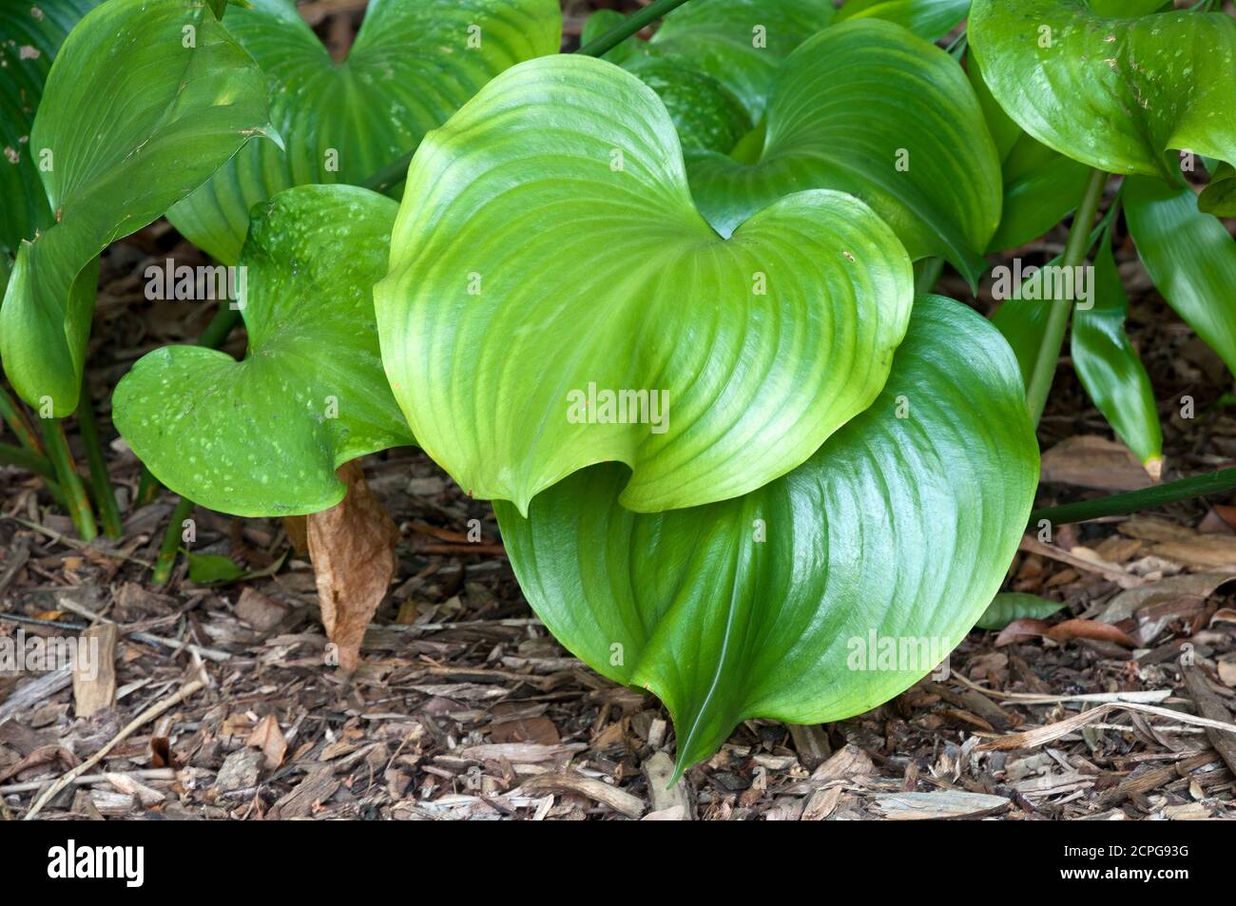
- Of the green leaf at (619, 300) and the curled dry leaf at (351, 561), which sits deeper in the scene?
- The curled dry leaf.
- the depth at the dark green leaf at (283, 369), in mm?
- 802 millimetres.
- How far is the leaf stem at (1063, 305) from where the picture was taken, in mm?
- 909 millimetres.
- What's the depth of the wood chip at (938, 805) in this frame, in mm?
- 825 millimetres.
- Is the point at (256, 691) nearer to the camera than the glossy leaf at (803, 552), or the other way round?
- The glossy leaf at (803, 552).
